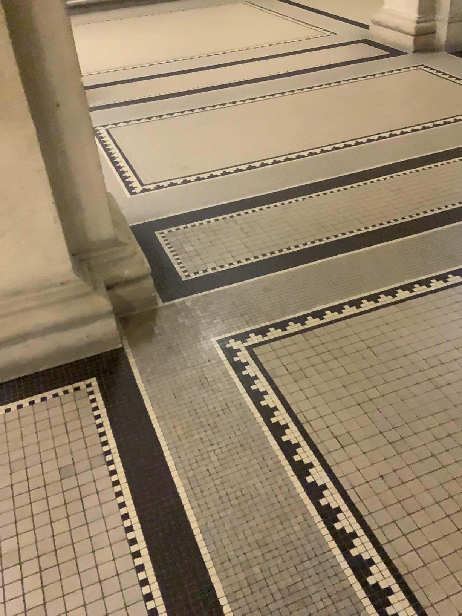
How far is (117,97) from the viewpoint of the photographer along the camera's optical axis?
477 cm

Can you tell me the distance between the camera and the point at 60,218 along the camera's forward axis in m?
2.11

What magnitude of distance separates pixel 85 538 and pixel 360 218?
1946mm

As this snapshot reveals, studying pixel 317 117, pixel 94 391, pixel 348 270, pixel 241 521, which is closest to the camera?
pixel 241 521

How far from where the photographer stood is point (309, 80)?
15.8ft

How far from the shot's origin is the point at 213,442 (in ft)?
5.99

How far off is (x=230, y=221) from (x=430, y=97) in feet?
7.31

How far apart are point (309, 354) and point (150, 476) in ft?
2.30

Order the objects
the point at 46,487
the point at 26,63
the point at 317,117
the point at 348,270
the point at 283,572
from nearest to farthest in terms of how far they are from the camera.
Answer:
the point at 283,572 → the point at 46,487 → the point at 26,63 → the point at 348,270 → the point at 317,117

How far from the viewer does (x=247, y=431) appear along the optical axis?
73.0 inches

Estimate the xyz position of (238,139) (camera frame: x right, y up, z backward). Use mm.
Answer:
(48, 1078, -3840)

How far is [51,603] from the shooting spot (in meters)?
1.47

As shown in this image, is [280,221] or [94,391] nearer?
[94,391]

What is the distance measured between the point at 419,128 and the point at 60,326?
2734 mm

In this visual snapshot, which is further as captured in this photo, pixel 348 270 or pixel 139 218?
pixel 139 218

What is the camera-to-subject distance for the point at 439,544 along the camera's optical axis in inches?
58.8

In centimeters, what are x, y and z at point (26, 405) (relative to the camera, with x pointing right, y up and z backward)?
(-68, -32, -202)

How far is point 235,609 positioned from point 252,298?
1251 millimetres

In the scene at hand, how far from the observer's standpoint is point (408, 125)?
12.6 ft

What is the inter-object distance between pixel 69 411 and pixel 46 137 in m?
0.90

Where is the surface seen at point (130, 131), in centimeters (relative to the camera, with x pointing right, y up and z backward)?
(-68, 121, -410)

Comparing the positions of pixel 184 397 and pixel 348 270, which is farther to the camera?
pixel 348 270

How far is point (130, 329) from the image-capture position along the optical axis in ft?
7.60
